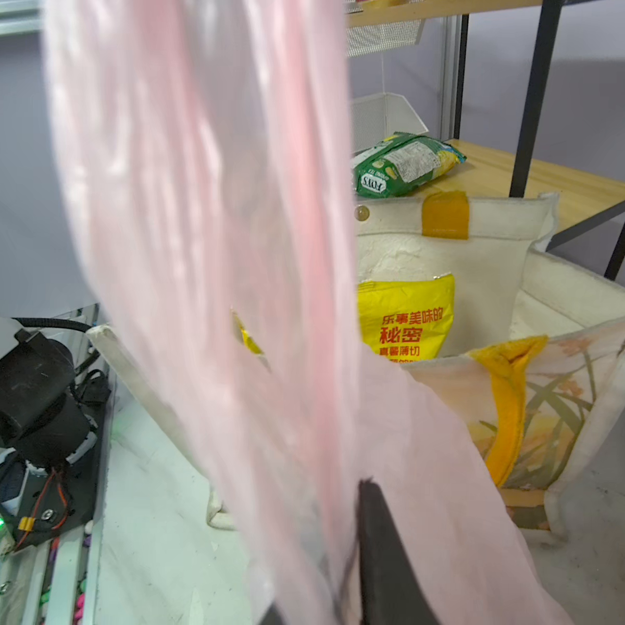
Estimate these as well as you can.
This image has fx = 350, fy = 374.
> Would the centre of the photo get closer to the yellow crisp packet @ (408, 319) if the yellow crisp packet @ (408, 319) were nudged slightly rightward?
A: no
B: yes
A
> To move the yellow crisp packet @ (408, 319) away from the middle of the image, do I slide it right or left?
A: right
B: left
A
